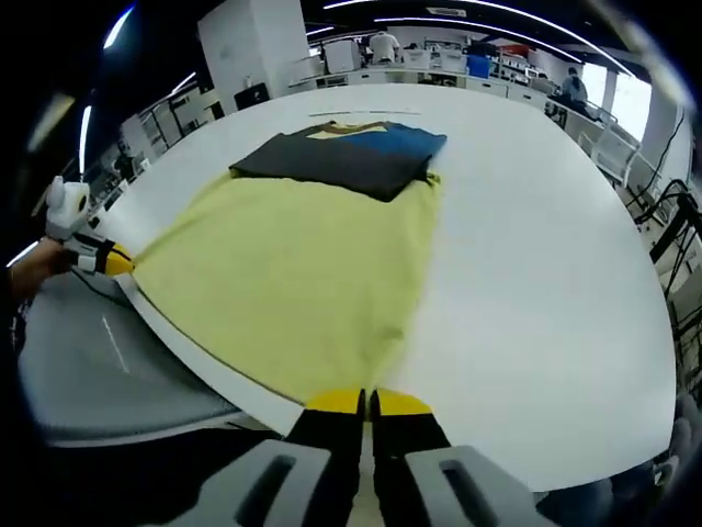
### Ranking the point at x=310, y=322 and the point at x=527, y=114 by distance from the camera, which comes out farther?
point at x=527, y=114

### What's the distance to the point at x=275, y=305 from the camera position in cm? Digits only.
15.3

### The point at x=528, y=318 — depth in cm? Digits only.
12.9

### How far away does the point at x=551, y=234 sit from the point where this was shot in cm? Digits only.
16.8

